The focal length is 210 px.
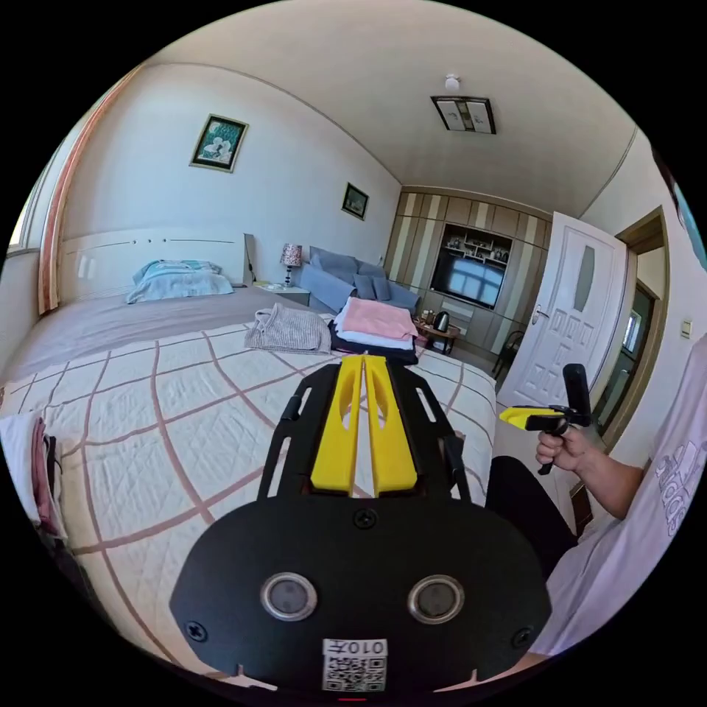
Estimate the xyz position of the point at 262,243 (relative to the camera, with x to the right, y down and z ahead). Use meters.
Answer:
(-1.102, -1.375, 2.046)

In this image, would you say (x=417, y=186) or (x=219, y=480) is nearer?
(x=219, y=480)

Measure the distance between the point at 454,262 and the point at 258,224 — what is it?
360.1 cm

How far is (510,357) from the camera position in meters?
2.459

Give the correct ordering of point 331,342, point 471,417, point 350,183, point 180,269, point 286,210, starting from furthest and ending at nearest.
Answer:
point 350,183 → point 286,210 → point 180,269 → point 331,342 → point 471,417

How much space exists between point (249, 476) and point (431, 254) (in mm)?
4531

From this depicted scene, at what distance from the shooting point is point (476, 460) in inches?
15.08

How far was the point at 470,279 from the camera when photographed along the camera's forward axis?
3545 millimetres

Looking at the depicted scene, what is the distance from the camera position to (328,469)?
0.065 metres

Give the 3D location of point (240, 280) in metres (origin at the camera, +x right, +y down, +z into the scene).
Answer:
(-1.253, -0.869, 1.925)

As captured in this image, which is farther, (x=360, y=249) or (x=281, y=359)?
(x=360, y=249)

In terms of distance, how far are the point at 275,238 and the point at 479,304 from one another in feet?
12.029

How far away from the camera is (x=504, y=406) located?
6.683 feet

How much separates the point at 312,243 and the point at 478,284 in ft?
10.335

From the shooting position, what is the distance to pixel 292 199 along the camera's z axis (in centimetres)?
205.9

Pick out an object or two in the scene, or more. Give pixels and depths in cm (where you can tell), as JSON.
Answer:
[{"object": "beige-grey knit sweater", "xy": [289, 329]}, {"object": "checked bedspread", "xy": [185, 412], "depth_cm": 33.5}, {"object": "pillow", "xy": [177, 278]}]

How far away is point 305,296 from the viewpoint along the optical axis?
7.767 ft

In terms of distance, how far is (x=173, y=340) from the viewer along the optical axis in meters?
0.589
